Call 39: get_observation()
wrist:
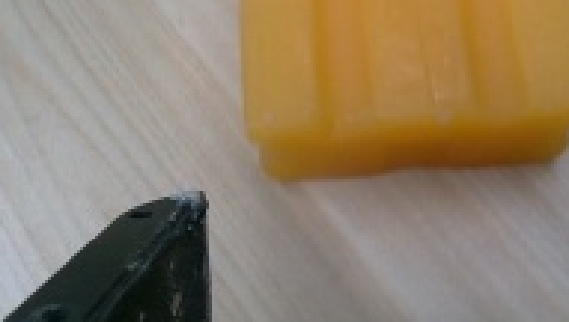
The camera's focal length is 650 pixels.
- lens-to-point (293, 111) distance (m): 0.128
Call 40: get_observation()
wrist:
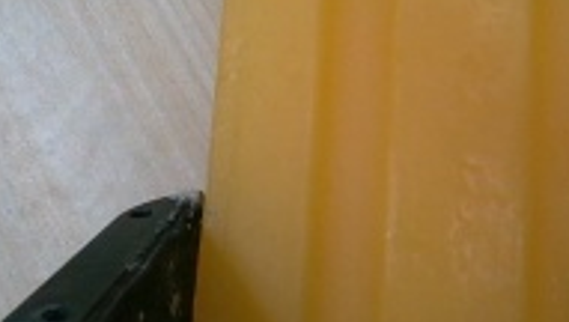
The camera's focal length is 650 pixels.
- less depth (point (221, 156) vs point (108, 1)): point (221, 156)
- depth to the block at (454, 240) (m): 0.077
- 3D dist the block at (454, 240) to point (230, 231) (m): 0.028
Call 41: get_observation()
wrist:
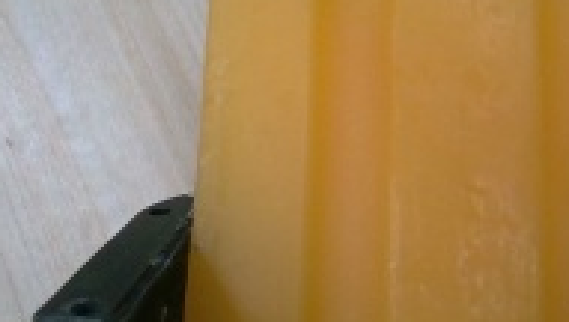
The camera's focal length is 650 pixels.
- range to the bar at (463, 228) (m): 0.077
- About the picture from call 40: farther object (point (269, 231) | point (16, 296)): point (16, 296)
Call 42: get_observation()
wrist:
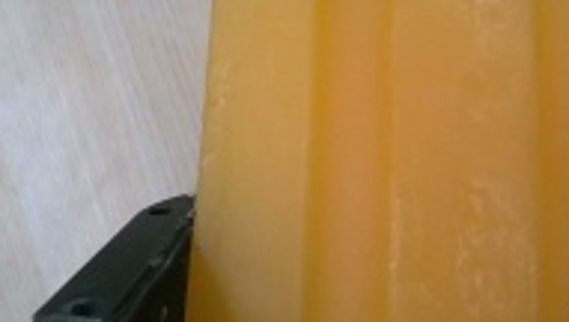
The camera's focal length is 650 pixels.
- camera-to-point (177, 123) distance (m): 0.186
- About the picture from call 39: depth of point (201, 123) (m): 0.164
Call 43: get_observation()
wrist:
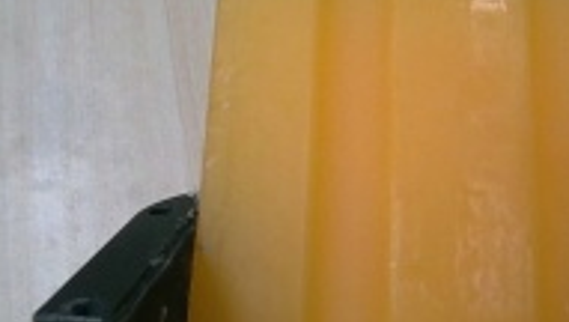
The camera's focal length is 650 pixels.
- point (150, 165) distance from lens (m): 0.223
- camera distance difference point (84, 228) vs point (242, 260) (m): 0.136
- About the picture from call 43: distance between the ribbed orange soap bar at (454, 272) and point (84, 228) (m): 0.164
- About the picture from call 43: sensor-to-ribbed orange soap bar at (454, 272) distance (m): 0.078
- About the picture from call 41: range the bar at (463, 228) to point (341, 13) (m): 0.033
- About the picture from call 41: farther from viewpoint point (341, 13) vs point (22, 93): point (22, 93)
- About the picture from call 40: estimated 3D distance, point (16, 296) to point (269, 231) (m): 0.067
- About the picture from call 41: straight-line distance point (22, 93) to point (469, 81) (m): 0.108
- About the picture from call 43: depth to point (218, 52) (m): 0.091
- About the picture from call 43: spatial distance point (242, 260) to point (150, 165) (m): 0.145
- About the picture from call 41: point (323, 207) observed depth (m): 0.082
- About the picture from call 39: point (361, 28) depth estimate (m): 0.134
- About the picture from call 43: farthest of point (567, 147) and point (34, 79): point (34, 79)
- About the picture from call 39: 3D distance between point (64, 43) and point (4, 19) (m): 0.018
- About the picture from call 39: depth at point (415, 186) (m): 0.151
